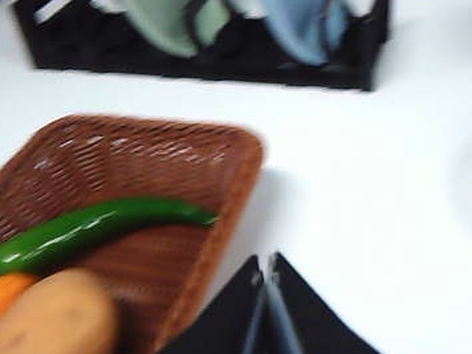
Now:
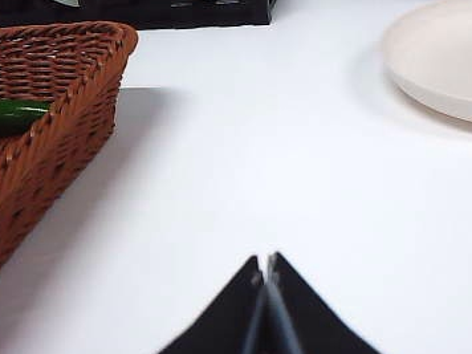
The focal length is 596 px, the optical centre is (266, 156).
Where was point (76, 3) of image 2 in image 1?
[191, 54]
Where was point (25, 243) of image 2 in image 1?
hidden
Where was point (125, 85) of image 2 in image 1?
hidden
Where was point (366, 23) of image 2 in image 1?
[471, 103]
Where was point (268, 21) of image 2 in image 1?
[372, 86]
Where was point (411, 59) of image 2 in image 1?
out of view
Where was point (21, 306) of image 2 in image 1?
out of view
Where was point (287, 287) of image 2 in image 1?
on the gripper
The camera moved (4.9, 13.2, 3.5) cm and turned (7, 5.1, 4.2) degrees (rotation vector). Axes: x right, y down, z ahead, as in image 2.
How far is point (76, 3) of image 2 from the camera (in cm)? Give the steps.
Same point in image 1: (191, 54)
Lens distortion: small
With the camera's turn undone = (191, 54) rotated by (-7, -5.1, -4.2) degrees = (133, 134)
Disparity in y = 134 - 3 = 131 px
Pixels from centre = 134 - 156 = -22 px
Depth = (focal length * move down - pixels from centre * move ahead) / disparity = (596 * 13.2 - (-22) * 3.5) / 131 = (7867.2 - (-77)) / 131 = 7944.2 / 131 = 60.6 cm
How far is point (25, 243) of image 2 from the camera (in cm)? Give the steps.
Same point in image 1: hidden, so can't triangulate
Depth by eye: about 33.2 cm
